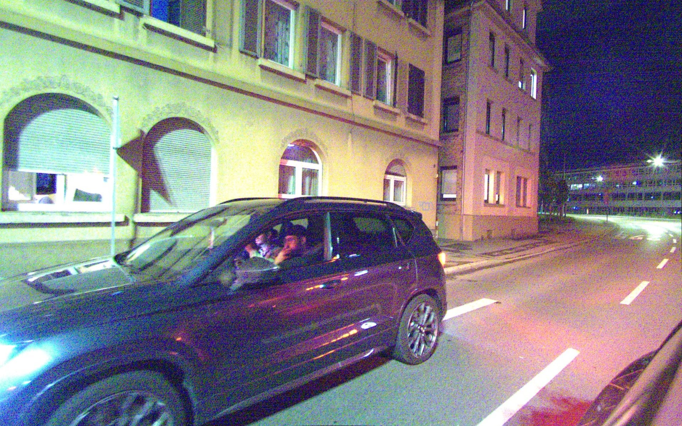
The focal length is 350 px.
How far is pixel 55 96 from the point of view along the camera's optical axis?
5653mm

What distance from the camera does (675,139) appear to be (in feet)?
95.0

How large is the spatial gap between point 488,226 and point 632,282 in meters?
8.95

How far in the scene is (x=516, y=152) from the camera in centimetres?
1878

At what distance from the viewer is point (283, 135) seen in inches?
333

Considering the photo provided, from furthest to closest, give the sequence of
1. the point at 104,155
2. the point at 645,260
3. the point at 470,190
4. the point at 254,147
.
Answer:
1. the point at 470,190
2. the point at 645,260
3. the point at 254,147
4. the point at 104,155

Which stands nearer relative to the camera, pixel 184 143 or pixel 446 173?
pixel 184 143

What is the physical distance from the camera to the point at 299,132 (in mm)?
8801

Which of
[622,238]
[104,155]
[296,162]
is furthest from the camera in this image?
[622,238]

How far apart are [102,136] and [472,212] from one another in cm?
1388

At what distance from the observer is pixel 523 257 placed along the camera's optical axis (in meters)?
11.3

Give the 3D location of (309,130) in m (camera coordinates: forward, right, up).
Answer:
(9.02, -0.69, 1.93)

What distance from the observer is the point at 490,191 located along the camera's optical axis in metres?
17.2

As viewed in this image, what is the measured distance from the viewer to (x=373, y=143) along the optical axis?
1076 cm

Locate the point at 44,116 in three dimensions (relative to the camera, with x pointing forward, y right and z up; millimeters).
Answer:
(5553, -4596, 1398)

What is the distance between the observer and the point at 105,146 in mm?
6125

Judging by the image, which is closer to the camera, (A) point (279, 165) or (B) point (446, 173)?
(A) point (279, 165)

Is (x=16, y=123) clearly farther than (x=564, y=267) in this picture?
No

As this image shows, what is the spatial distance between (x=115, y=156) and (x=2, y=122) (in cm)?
144

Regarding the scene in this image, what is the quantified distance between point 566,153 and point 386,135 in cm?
5634

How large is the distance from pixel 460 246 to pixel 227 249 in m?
11.1

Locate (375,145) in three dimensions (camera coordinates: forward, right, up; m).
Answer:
(10.82, 1.19, 1.88)

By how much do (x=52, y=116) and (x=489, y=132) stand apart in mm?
15832
